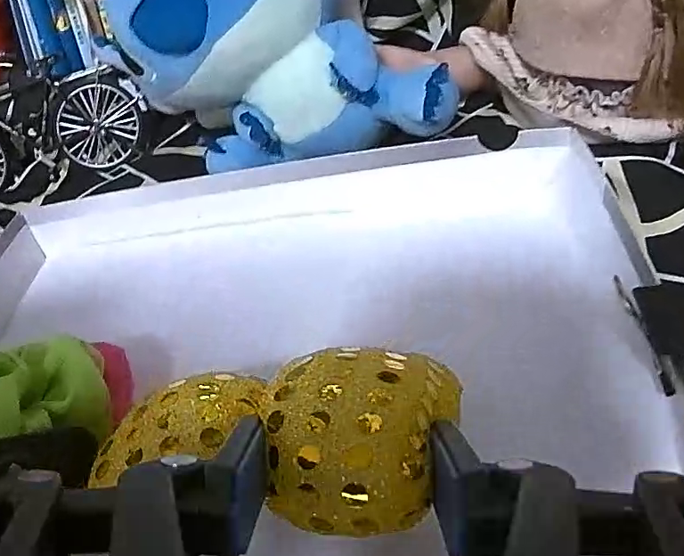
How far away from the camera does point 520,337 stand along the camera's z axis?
0.795ft

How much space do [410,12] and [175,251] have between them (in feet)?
0.734

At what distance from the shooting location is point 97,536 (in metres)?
0.091

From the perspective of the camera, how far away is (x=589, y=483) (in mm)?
188

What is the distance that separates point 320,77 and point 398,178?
79mm

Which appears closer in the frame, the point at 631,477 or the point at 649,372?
the point at 631,477

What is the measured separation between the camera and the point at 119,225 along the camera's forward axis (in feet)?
1.129

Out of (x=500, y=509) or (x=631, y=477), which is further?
(x=631, y=477)

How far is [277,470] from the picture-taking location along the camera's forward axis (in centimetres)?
15.1

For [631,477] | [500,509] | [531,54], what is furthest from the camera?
[531,54]

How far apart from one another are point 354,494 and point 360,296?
0.143 metres

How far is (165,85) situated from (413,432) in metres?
0.278

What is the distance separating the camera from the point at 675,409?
19.1 centimetres

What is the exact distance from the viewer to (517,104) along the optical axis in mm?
365

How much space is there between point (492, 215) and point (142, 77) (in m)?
0.214

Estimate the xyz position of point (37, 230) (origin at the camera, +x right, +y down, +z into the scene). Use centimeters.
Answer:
(-17.3, -2.7, 35.1)

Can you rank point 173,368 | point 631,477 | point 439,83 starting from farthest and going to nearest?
1. point 439,83
2. point 173,368
3. point 631,477

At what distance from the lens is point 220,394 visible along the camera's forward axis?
18.2 cm

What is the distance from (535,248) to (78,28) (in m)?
0.367

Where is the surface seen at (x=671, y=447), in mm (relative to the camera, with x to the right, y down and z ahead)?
(104, 54, 187)

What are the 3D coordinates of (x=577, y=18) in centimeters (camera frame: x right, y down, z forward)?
(12.6, -13.9, 32.1)

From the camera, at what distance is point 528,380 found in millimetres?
227

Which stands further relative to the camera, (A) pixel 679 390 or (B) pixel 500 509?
(A) pixel 679 390
